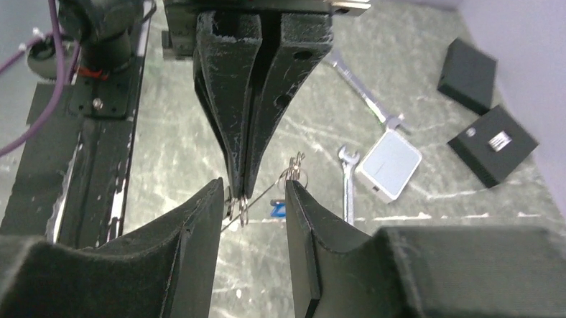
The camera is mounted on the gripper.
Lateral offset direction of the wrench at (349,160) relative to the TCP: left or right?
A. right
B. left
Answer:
A
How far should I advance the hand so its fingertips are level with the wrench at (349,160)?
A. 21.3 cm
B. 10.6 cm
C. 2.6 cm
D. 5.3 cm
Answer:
A
